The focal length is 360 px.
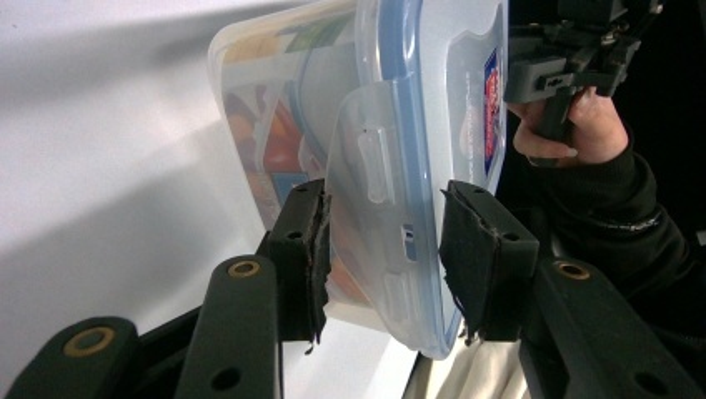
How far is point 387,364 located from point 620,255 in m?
0.29

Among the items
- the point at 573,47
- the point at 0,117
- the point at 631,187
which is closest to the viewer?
the point at 0,117

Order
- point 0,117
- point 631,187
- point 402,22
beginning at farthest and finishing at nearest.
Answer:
point 631,187 > point 0,117 > point 402,22

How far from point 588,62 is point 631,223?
0.19m

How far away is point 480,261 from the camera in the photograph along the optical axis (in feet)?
0.26

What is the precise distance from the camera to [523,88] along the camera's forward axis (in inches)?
8.63

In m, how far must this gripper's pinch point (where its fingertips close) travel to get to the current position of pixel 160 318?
0.08

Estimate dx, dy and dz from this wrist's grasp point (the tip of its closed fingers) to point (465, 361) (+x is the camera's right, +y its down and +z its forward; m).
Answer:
(0.081, 0.124, 0.178)

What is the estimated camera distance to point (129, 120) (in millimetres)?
123

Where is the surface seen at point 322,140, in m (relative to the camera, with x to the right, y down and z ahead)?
(-0.009, -0.016, 0.100)

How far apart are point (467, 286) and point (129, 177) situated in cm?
11.0

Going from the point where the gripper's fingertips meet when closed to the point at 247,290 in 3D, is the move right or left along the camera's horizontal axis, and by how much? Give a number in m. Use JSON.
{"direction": "left", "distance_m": 0.028}

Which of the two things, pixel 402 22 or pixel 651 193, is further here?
pixel 651 193

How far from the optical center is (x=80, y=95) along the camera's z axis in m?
0.11

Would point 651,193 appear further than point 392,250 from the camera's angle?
Yes

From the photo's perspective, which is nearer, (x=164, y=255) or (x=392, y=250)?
(x=392, y=250)

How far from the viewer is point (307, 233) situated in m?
0.08

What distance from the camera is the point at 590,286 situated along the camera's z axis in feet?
0.21

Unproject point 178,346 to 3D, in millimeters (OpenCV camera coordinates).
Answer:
(-32, 27, 65)

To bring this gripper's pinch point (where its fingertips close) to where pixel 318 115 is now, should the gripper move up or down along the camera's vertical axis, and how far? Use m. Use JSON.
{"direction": "up", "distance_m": 0.030}

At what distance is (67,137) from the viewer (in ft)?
0.35

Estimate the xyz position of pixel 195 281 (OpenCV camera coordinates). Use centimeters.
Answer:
(-5.5, 2.9, 12.6)

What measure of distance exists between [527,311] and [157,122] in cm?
13.1

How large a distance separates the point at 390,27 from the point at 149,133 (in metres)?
0.10

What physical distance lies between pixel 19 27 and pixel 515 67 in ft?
0.74

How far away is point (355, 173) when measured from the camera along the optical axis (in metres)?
0.09

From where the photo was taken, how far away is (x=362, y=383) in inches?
7.08
